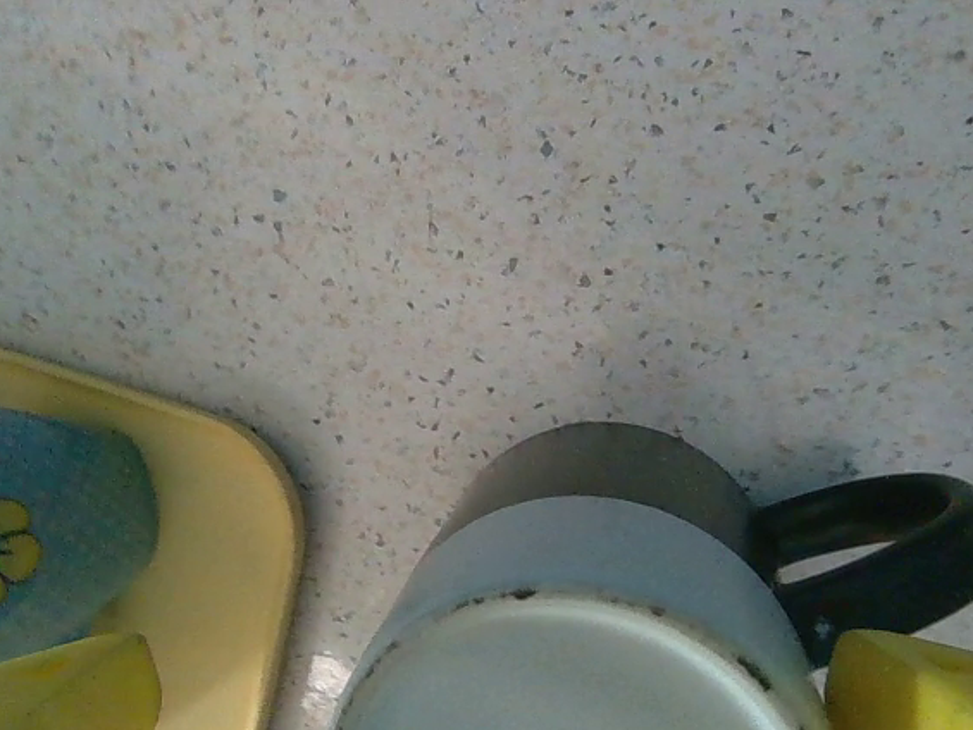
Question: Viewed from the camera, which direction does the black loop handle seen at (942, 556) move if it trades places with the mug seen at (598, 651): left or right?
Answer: left

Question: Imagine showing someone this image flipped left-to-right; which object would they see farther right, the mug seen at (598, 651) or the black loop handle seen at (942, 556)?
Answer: the mug

